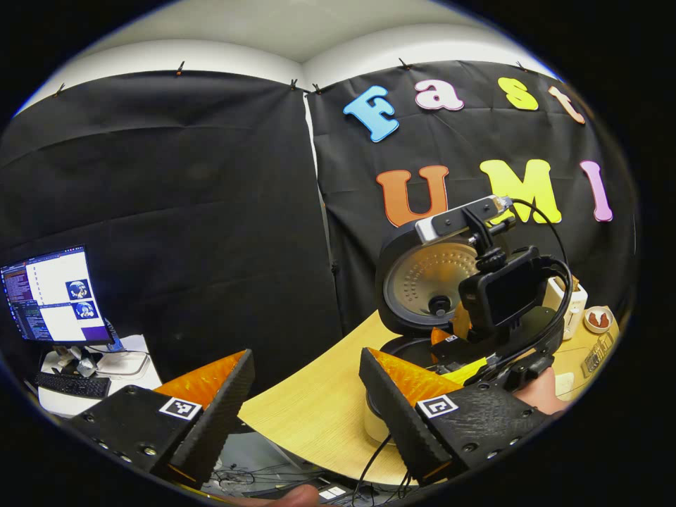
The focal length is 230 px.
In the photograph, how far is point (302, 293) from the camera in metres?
1.013

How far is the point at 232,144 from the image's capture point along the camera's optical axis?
28.00 inches

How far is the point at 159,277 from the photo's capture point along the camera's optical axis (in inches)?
22.12

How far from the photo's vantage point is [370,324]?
28.30 inches

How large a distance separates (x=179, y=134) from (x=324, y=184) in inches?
27.99

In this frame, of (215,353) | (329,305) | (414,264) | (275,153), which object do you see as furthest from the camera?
(329,305)

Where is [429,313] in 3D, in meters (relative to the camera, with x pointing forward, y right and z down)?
(0.355, 0.160, 0.116)

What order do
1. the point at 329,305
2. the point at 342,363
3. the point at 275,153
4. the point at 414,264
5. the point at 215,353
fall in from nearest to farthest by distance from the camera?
1. the point at 414,264
2. the point at 342,363
3. the point at 215,353
4. the point at 275,153
5. the point at 329,305

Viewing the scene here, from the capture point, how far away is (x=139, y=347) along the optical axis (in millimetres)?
489

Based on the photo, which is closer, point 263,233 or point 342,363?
point 342,363

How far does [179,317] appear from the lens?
2.005ft

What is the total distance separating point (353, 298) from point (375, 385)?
99.9 centimetres

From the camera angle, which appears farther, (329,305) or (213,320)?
(329,305)

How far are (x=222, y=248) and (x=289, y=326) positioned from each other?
19.85 inches

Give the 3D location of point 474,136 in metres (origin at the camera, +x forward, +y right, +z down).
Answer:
(0.662, 0.573, -0.529)

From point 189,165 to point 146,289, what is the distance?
1.678ft

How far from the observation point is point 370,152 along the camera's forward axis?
3.009 feet

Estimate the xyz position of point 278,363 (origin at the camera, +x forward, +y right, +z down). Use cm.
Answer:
(92.1, -26.8, 59.6)

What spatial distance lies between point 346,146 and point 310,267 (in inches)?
26.93

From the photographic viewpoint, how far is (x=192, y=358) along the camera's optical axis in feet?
2.080

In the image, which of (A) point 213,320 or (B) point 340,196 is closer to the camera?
(A) point 213,320

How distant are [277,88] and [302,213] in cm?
77.8

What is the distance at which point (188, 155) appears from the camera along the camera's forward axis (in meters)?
0.588
